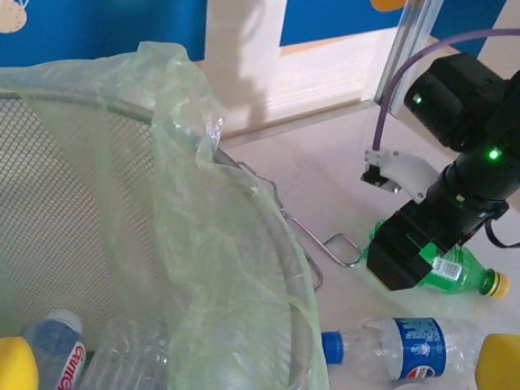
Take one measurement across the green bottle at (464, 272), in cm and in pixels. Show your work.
Actual span ≈ 4.9 cm
Opposite edges: (462, 293), (467, 249)
Span in pixels = √((467 - 462)² + (293 - 249)²) = 44 px
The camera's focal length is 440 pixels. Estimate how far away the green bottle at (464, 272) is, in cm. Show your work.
Depth = focal length · actual span / span in pixels = 440 · 4.9 / 44 = 49.0 cm
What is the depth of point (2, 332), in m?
0.32
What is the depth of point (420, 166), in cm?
44.8
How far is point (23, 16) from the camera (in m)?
0.45
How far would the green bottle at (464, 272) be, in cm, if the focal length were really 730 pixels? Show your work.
Depth = focal length · actual span / span in pixels = 730 · 4.9 / 44 = 81.3 cm
